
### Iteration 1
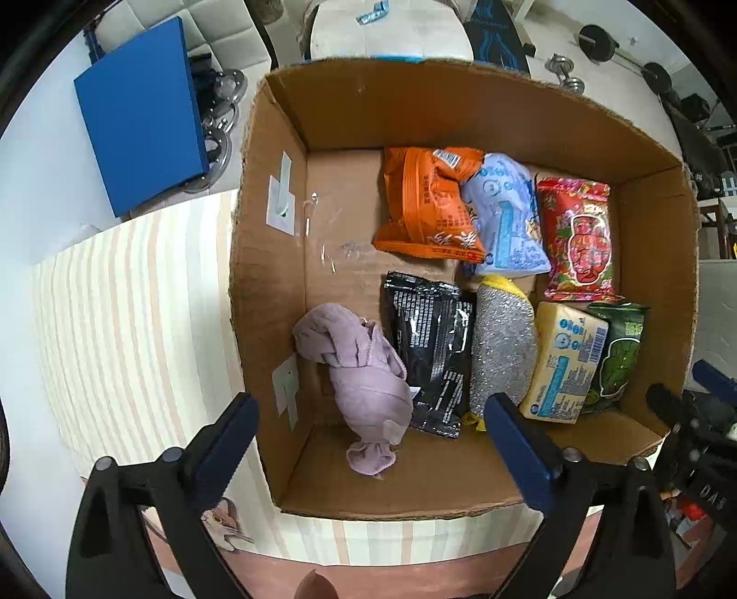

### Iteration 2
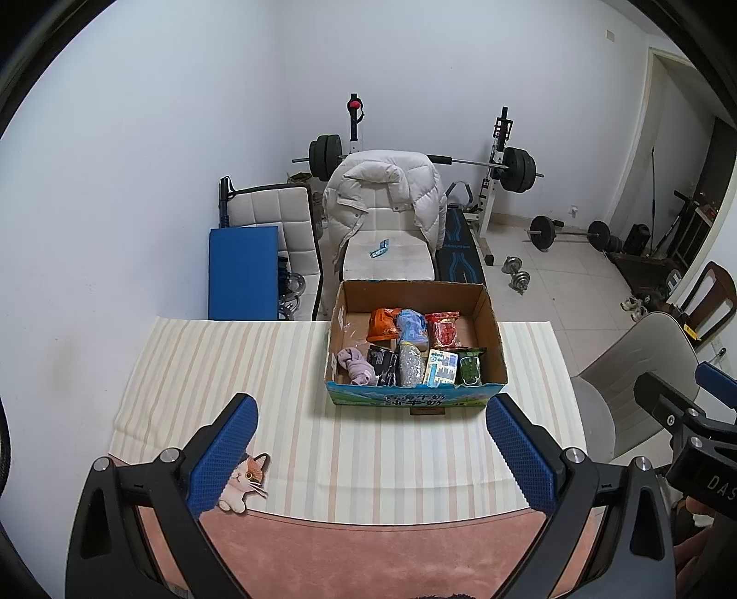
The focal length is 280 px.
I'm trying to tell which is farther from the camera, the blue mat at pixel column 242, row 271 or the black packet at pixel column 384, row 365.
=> the blue mat
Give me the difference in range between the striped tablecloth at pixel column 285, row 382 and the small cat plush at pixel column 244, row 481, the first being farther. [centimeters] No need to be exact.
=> 15 centimeters
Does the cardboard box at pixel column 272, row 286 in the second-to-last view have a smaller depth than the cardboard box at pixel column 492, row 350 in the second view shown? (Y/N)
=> Y
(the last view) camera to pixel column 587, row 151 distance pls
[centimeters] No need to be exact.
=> 158 centimeters
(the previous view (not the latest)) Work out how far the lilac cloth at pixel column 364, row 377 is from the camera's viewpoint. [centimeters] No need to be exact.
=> 17 centimeters
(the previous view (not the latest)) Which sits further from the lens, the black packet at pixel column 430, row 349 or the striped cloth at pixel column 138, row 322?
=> the striped cloth
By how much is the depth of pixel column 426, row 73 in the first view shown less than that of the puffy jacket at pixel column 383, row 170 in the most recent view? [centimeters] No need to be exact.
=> 107 centimeters
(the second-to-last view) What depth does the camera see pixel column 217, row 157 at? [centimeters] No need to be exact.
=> 48 centimeters
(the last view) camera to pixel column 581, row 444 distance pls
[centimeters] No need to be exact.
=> 45 centimeters
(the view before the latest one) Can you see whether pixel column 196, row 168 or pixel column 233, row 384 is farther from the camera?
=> pixel column 196, row 168
